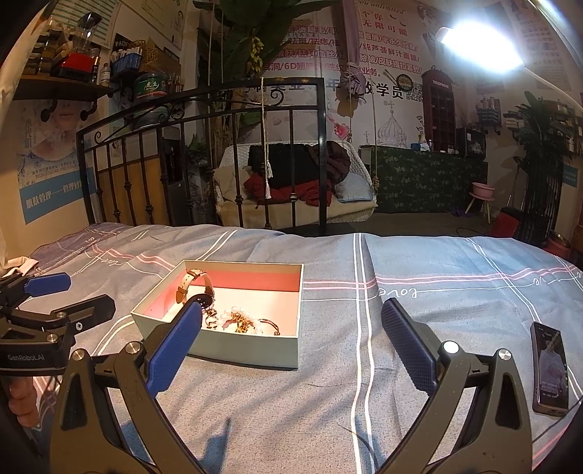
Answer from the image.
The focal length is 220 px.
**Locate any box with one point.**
(255, 346)

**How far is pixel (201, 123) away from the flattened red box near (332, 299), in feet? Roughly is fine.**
I can't tell, because I don't see any flattened red box.

